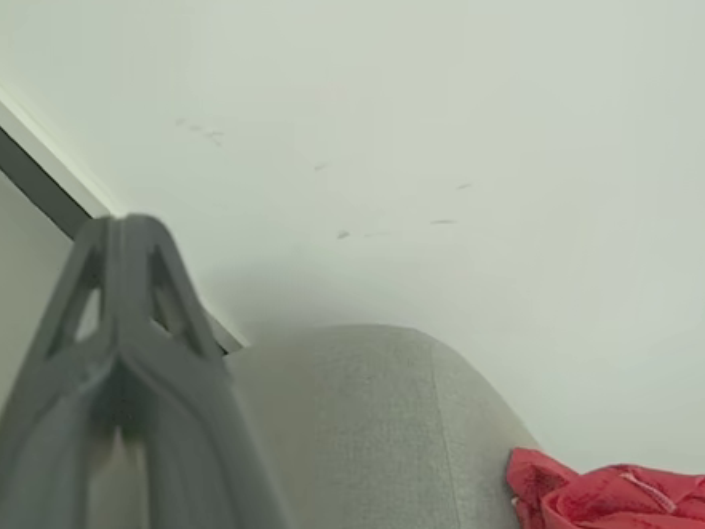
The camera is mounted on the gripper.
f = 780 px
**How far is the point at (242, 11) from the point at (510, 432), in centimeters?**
43.8

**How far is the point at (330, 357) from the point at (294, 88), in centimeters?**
24.6

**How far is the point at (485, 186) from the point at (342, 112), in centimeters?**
16.2

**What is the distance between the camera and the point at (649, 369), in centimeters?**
100.1

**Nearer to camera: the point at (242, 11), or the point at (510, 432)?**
point at (242, 11)

